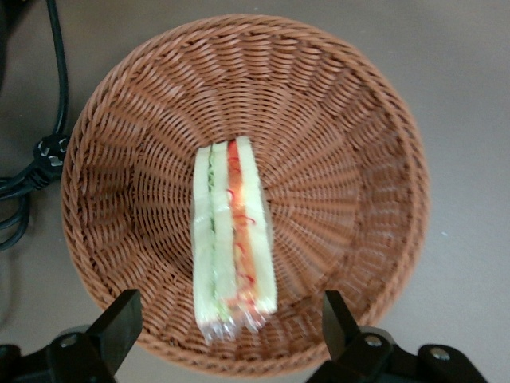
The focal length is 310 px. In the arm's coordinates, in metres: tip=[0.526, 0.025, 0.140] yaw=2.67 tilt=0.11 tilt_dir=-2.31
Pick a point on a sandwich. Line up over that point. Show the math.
Sandwich: at (234, 240)
Where the gripper would land: (235, 281)
Error right in the picture: about 0.000 m
Error up in the picture: about 0.020 m
Picture right, in the arm's axes = (cos(yaw), sin(yaw)) = (cos(2.67), sin(2.67)) = (-0.891, 0.454)
Picture up, in the arm's axes = (-sin(yaw), cos(yaw)) = (-0.454, -0.891)
Move = error right * picture right + error up * picture up = 0.000 * (-0.891, 0.454) + 0.020 * (-0.454, -0.891) = (-0.009, -0.018) m
New position = tip + move = (0.526, 0.025) + (-0.009, -0.018) = (0.517, 0.007) m
Length of the move = sqrt((-0.009)^2 + (-0.018)^2) = 0.02012 m
Lined up before the move (within 0.02 m)? 0.02012 >= 0.02, so no
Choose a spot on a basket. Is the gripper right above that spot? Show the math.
Basket: at (359, 144)
Where the gripper would land: (235, 281)
Error right in the picture: about 0.109 m
Error up in the picture: about 0.089 m
Picture right, in the arm's axes = (cos(yaw), sin(yaw)) = (cos(2.67), sin(2.67)) = (-0.891, 0.454)
Picture up, in the arm's axes = (-sin(yaw), cos(yaw)) = (-0.454, -0.891)
Move = error right * picture right + error up * picture up = 0.109 * (-0.891, 0.454) + 0.089 * (-0.454, -0.891) = (-0.138, -0.030) m
New position = tip + move = (0.526, 0.025) + (-0.138, -0.030) = (0.388, -0.005) m
Length of the move = sqrt((-0.138)^2 + (-0.030)^2) = 0.141 m
Lined up (within 0.02 m)? 0.141 >= 0.02, so no
